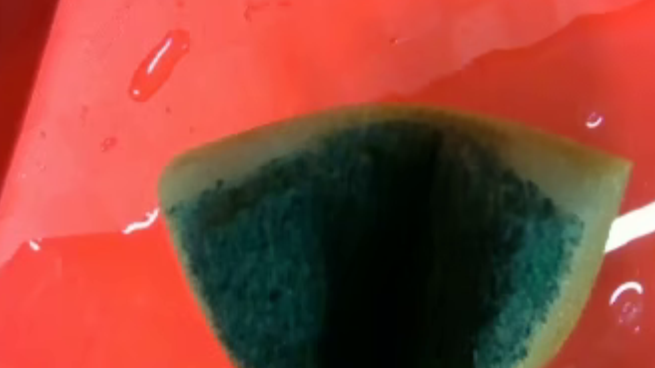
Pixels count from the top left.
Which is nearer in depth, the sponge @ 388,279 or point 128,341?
The sponge @ 388,279

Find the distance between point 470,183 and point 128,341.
9.5 centimetres

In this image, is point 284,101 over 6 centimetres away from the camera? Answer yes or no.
Yes

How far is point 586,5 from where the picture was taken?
13.7 centimetres

